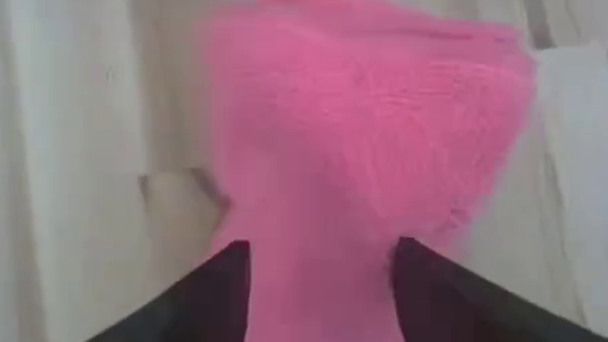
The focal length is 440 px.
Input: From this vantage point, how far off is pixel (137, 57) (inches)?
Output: 7.3 inches
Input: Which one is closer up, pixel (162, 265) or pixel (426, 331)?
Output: Pixel (426, 331)
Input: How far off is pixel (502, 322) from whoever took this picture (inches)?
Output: 2.6 inches
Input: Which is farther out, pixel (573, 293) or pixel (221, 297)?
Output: Pixel (573, 293)
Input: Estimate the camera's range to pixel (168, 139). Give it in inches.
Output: 7.2 inches
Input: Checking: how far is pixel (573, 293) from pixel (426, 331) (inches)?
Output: 5.4 inches
